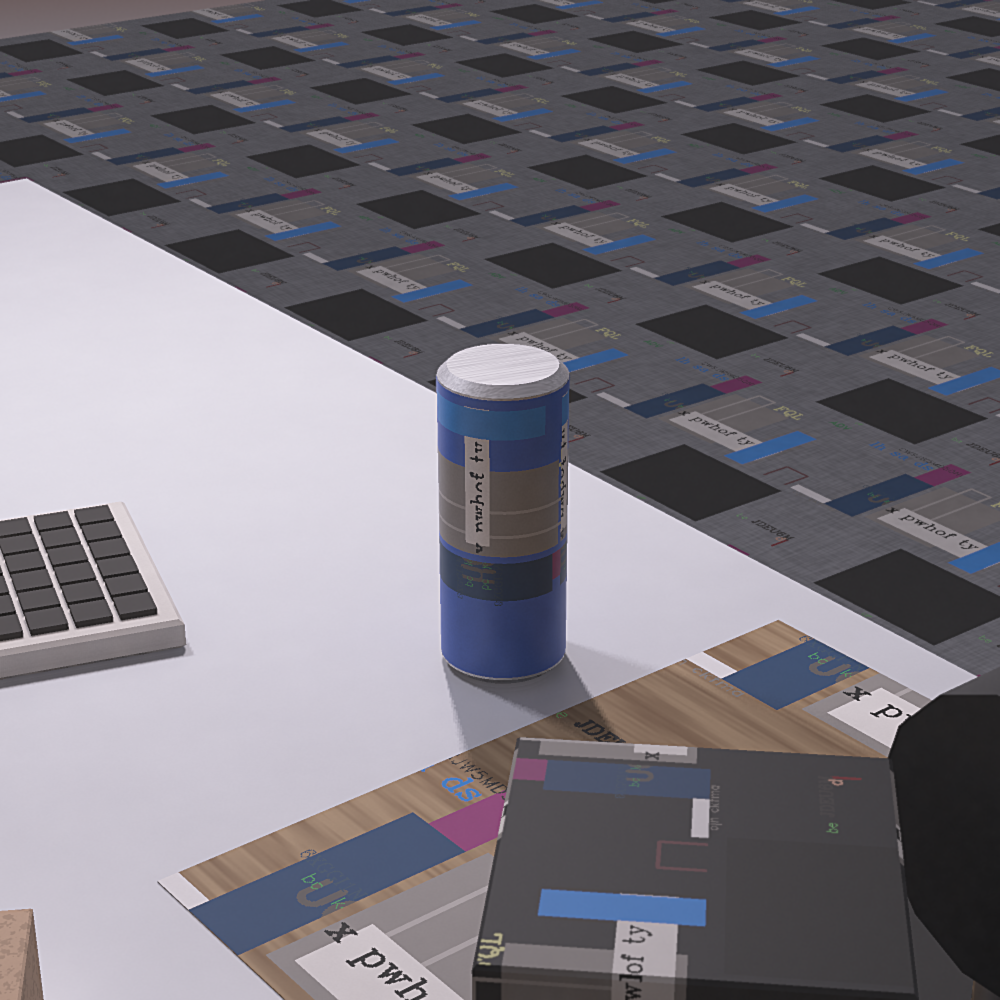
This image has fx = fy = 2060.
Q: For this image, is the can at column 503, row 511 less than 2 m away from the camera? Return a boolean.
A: true
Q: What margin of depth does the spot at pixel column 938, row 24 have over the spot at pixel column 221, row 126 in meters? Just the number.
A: 0.86
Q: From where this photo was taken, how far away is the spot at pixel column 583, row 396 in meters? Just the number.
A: 2.94
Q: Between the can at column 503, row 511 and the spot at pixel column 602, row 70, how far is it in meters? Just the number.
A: 4.01
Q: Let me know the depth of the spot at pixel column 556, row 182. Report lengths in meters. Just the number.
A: 3.90
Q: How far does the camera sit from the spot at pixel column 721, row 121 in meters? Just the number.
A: 4.30
